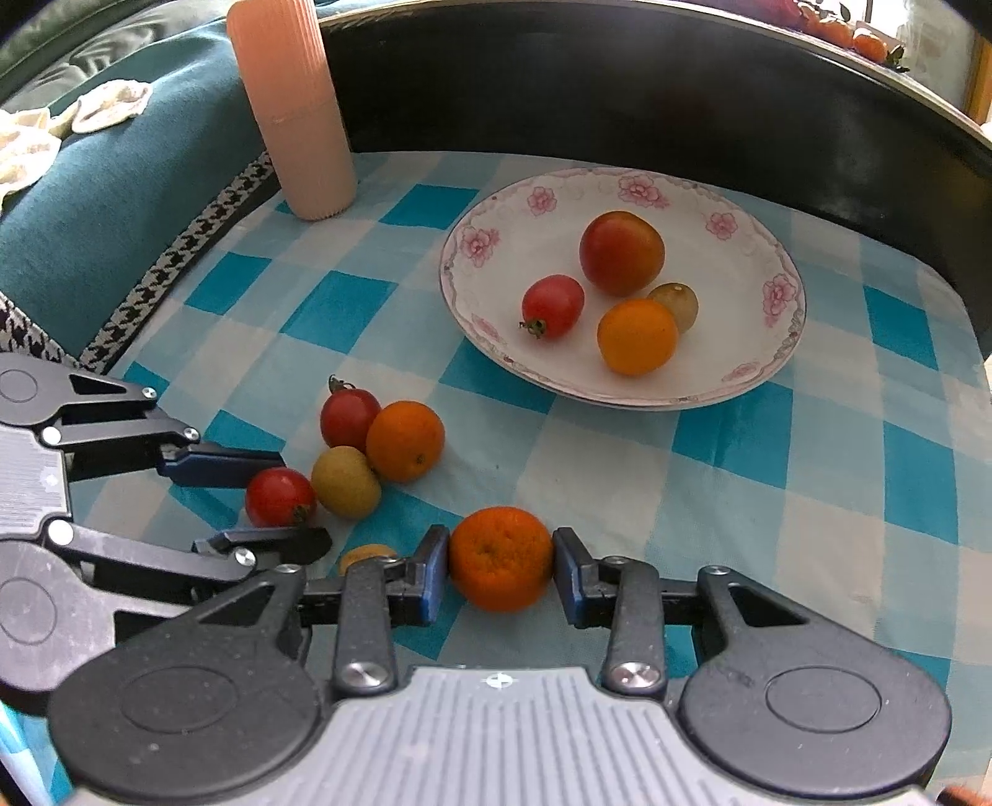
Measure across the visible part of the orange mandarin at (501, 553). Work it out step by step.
Real span ≈ 3.1 cm
Endpoints: (501, 506), (501, 612)
Span in the image = 612 - 506 = 106 px
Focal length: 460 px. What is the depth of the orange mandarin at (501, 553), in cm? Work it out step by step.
Distance = focal length · real span / span in the image = 460 · 3.1 / 106 = 13.5 cm
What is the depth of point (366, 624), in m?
0.070
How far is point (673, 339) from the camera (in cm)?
17.9
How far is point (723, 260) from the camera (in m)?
0.223
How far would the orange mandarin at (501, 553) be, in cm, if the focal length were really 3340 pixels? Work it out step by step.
Distance = focal length · real span / span in the image = 3340 · 3.1 / 106 = 97.7 cm
